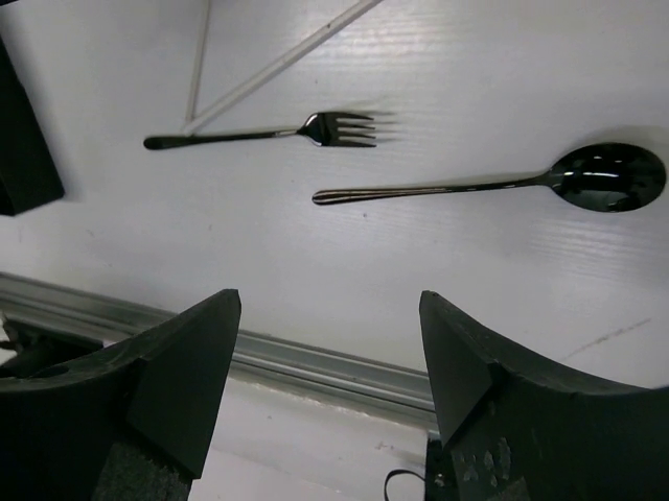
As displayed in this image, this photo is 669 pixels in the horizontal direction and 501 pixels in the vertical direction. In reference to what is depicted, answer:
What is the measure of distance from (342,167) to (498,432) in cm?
23.2

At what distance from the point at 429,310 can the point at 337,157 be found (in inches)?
6.87

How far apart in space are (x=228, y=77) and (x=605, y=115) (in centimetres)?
23.7

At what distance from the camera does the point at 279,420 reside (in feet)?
1.439

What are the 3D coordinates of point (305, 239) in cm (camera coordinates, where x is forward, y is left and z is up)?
(32.6, 3.0, 0.6)

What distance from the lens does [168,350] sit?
9.1 cm

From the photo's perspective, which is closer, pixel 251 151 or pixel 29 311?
pixel 251 151

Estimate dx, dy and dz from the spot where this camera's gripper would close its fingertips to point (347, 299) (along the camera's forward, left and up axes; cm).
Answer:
(18.8, -0.9, -2.3)

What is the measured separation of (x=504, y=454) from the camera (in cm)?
7.1

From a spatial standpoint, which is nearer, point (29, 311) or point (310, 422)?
point (310, 422)

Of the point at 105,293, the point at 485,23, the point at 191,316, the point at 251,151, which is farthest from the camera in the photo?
the point at 105,293

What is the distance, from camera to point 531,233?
0.846 ft

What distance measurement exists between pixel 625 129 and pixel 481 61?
85 mm

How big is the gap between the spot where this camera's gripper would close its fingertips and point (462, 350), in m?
0.063

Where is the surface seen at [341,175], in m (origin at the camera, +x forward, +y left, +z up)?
(0.289, 0.002, 0.050)

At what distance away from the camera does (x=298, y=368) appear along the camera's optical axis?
40.5cm

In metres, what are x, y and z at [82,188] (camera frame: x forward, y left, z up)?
(0.399, 0.257, 0.058)

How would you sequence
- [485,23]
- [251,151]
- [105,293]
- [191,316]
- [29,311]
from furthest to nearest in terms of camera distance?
[29,311] → [105,293] → [251,151] → [485,23] → [191,316]

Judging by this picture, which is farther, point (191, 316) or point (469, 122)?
point (469, 122)

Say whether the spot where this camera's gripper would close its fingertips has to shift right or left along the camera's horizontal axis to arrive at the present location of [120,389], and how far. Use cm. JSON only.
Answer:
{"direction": "left", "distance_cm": 3.4}

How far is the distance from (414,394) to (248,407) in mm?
195

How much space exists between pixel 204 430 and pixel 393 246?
20.6cm

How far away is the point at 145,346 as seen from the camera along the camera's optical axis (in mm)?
92

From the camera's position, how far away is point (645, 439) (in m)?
0.043

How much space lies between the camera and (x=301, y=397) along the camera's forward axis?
16.16 inches

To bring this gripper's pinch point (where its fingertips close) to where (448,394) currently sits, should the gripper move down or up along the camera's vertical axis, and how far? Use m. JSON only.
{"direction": "down", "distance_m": 0.020}

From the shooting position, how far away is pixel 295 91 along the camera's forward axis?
274mm
